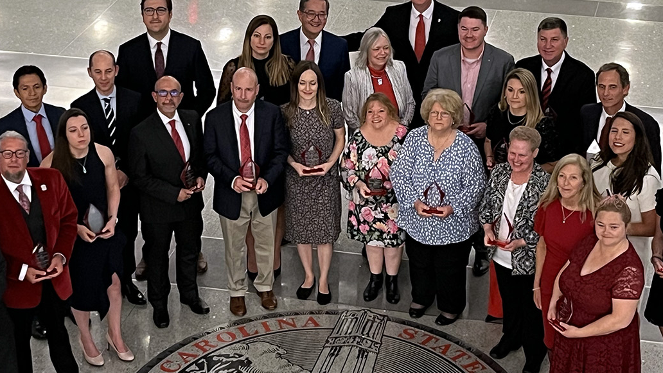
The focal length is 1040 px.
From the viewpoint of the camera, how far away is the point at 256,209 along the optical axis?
6.59 metres

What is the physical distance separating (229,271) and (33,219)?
165cm

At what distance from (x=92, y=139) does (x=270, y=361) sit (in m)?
1.67

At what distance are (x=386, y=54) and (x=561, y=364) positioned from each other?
2.49 m

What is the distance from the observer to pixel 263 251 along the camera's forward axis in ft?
21.9

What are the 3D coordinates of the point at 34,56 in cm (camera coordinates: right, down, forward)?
(-304, -133, 1068)

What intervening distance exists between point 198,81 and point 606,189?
2.90 metres

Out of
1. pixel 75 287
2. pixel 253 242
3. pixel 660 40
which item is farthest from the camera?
pixel 660 40

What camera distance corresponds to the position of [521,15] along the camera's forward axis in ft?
38.9

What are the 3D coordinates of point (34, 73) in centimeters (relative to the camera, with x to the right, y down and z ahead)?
(-172, -65, 604)

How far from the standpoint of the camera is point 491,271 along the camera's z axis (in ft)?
22.1

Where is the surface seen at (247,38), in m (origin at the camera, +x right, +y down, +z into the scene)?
(-0.55, -0.96, 6.78)

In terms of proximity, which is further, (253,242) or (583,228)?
(253,242)

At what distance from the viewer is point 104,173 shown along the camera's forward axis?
5821 millimetres

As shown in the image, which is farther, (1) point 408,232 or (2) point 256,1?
(2) point 256,1

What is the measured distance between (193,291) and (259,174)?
897 millimetres

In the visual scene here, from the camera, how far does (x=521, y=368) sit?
607cm

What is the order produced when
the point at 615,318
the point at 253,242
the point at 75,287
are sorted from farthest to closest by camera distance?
the point at 253,242, the point at 75,287, the point at 615,318

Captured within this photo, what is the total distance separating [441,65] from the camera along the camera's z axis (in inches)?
274

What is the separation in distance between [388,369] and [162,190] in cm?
170

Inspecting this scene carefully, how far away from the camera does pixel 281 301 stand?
681 cm

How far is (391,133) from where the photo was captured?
6.40 meters

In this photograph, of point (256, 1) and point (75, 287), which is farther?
point (256, 1)
